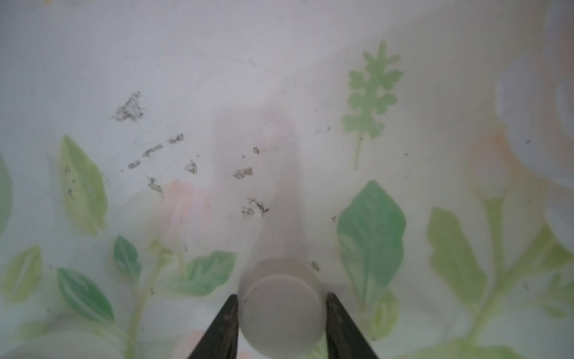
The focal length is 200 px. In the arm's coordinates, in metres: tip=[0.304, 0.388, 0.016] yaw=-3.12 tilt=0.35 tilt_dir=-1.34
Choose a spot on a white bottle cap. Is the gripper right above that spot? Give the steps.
White bottle cap: pixel (280, 314)
Spot straight below the gripper: (283, 302)
Gap right in the picture ≈ 0.000 m
Gap up in the picture ≈ 0.002 m
Picture right, in the arm's axes = (cos(yaw), sin(yaw)) = (cos(-3.12), sin(-3.12)) = (-1.000, -0.022)
Picture up, in the arm's axes = (-sin(yaw), cos(yaw)) = (0.022, -1.000)
Move = gap right × picture right + gap up × picture up = 0.000 × (-1.000, -0.022) + 0.002 × (0.022, -1.000) = (0.000, -0.002) m
Goal = tip + move = (0.304, 0.388) + (0.000, -0.002) = (0.304, 0.386) m
Length of the move = √(0.000² + (-0.002)²) = 0.002 m
Lined up (within 0.02 m)? 0.002 < 0.02, so yes
